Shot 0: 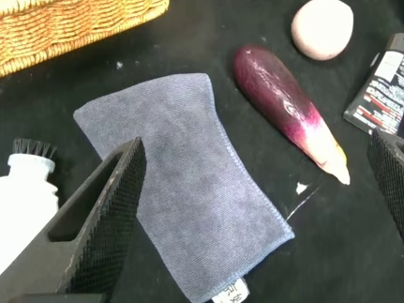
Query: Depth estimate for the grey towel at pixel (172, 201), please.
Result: 22.7 cm
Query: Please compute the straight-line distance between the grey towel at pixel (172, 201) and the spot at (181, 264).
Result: 4.5 cm
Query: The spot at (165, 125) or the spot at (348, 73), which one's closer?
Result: The spot at (165, 125)
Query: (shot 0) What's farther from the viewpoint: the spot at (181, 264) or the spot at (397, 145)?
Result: The spot at (181, 264)
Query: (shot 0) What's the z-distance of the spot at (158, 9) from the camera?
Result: 29.5 cm
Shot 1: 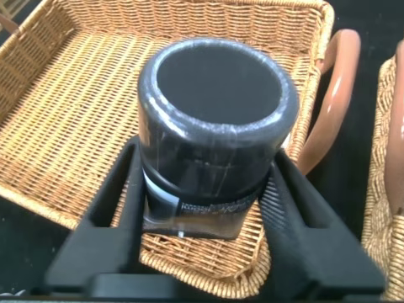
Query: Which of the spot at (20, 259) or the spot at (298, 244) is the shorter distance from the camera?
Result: The spot at (298, 244)
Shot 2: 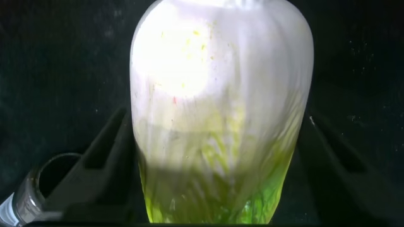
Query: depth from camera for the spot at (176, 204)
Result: 8.8 cm
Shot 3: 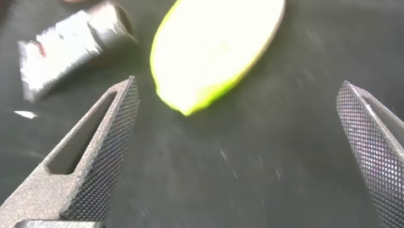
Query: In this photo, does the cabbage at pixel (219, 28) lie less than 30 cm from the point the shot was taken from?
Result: Yes
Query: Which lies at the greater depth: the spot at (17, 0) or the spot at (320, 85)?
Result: The spot at (17, 0)
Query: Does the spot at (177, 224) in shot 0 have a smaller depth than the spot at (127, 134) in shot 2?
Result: No
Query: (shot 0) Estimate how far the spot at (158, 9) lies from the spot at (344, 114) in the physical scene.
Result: 22.7 cm
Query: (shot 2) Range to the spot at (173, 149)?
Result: 8.1 cm
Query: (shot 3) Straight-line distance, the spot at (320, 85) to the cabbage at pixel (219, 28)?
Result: 11.7 cm
